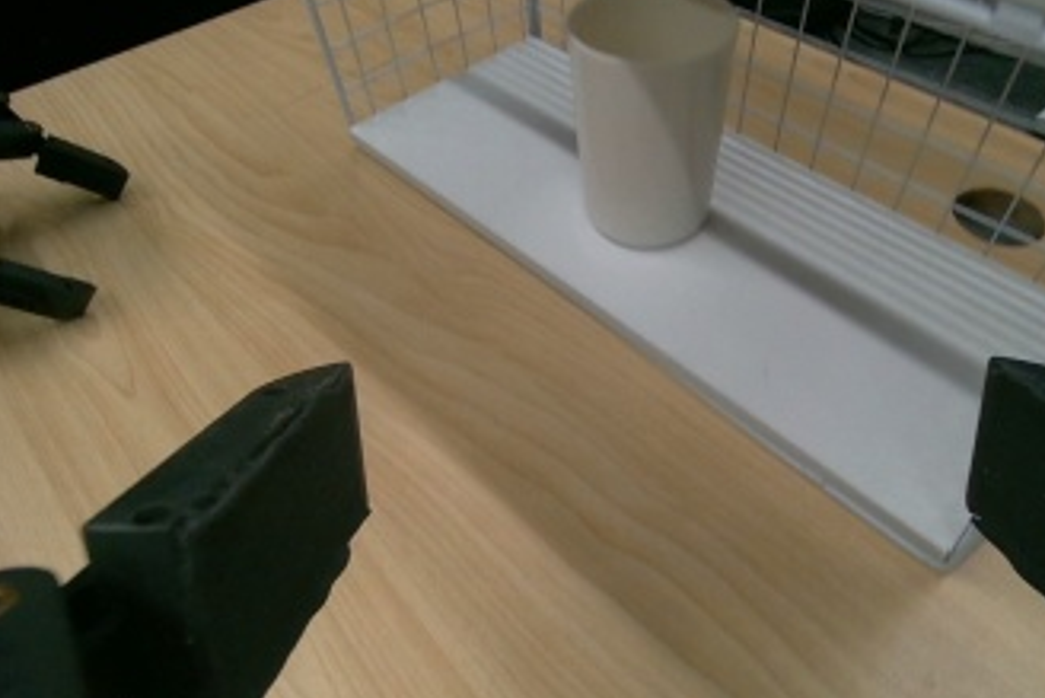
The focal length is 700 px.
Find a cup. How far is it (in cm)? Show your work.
Pixel: (651, 113)
Edge pixels: (575, 105), (720, 125)
Span in the image = sqrt((720 - 575)^2 + (125 - 105)^2) = 146 px
Physical span ≈ 6.4 cm
Depth = focal length * physical span / span in the image = 700 * 6.4 / 146 = 30.7 cm
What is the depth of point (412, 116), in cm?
42.7
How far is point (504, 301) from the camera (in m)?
0.347
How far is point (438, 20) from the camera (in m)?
0.539
